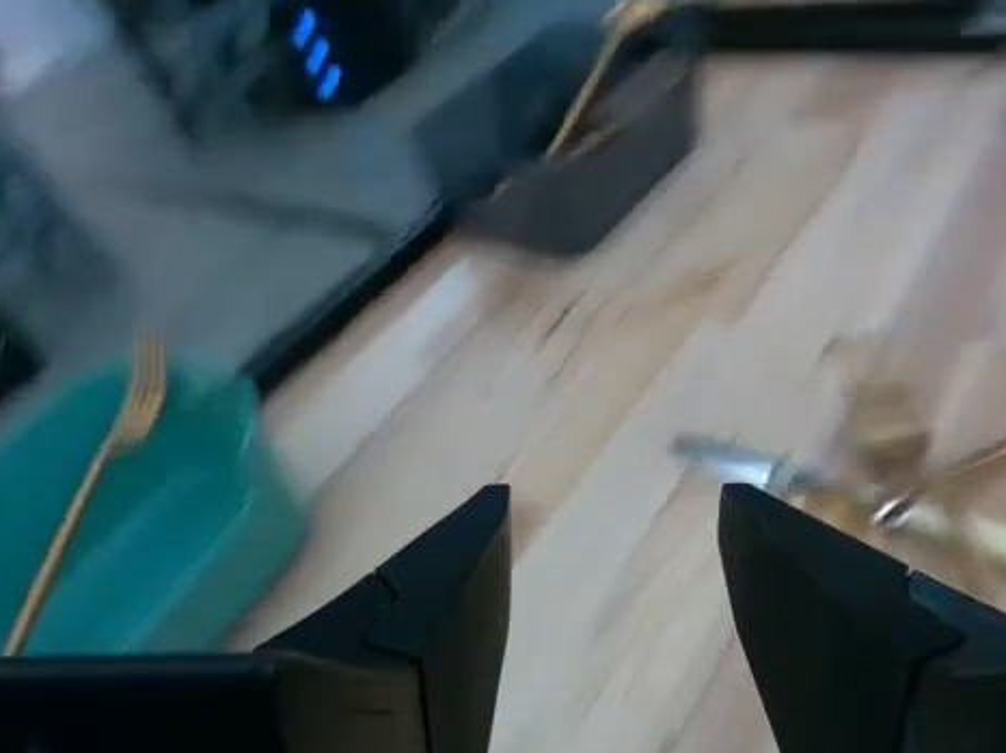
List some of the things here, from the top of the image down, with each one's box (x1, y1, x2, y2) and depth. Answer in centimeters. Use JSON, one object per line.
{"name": "dark gray bin", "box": [417, 11, 702, 257], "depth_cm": 53.7}
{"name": "gold fork", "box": [2, 339, 166, 656], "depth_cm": 35.7}

